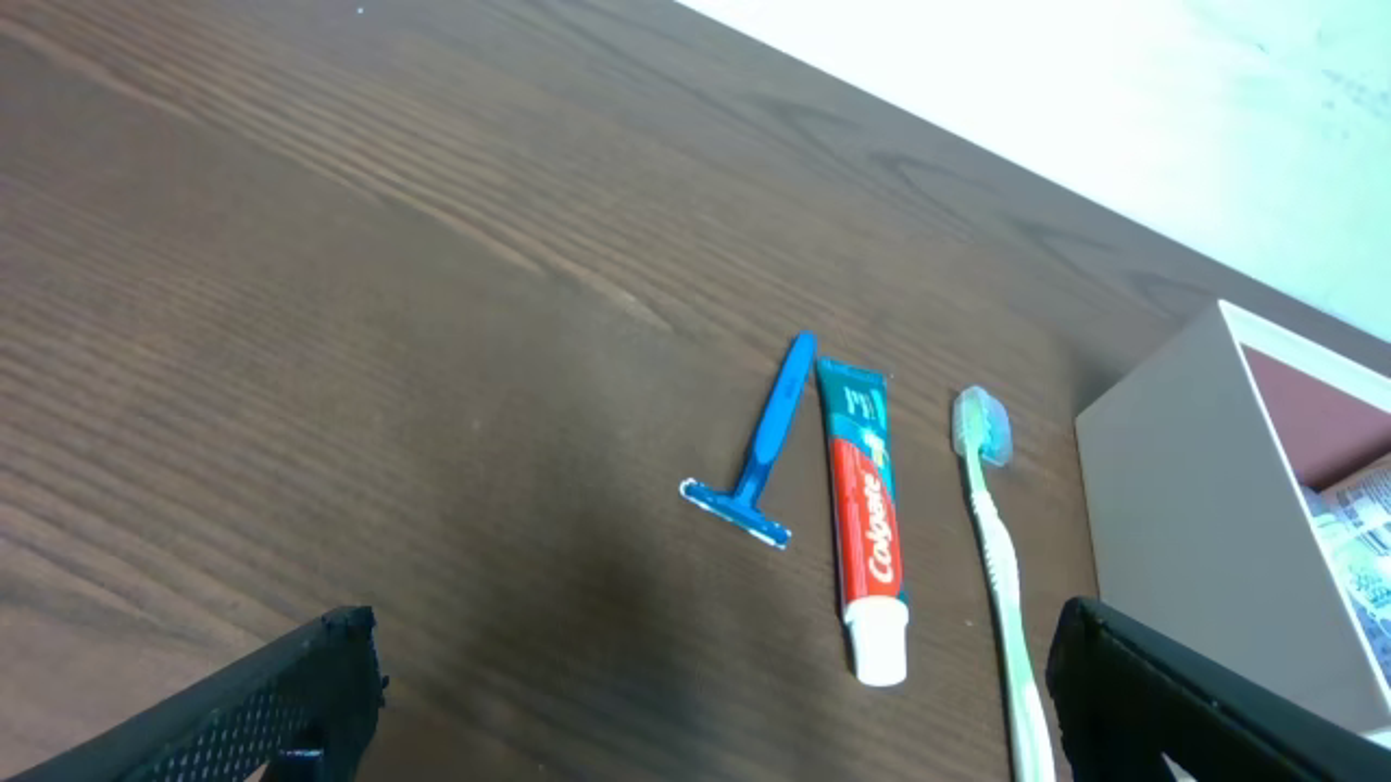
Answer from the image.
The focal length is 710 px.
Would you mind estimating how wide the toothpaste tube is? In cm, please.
2.1 cm.
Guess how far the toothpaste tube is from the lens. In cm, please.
31.9 cm.
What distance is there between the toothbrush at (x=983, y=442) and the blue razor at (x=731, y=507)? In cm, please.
13.4 cm.
